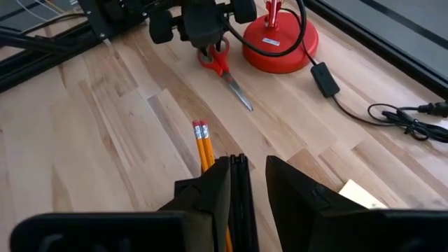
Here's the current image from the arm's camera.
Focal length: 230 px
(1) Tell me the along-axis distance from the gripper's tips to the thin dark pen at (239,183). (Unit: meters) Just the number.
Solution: 0.121
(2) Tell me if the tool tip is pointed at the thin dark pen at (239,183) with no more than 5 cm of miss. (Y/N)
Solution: N
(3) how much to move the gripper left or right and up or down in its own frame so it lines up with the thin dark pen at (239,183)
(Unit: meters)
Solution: 0.001 right, 0.093 down
